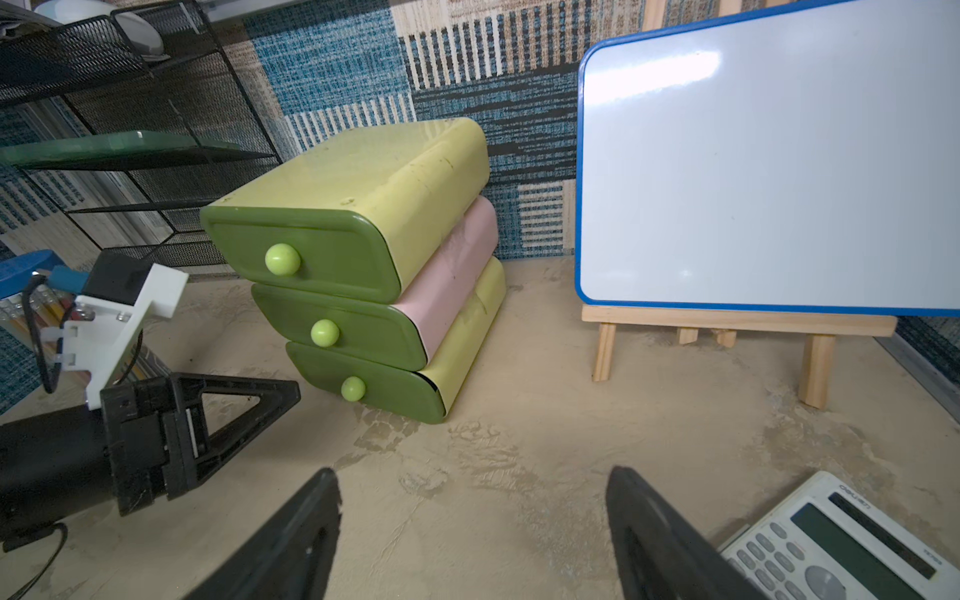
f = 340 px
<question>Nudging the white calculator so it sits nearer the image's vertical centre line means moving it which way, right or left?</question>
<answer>left</answer>
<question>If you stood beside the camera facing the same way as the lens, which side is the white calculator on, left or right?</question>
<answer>right</answer>
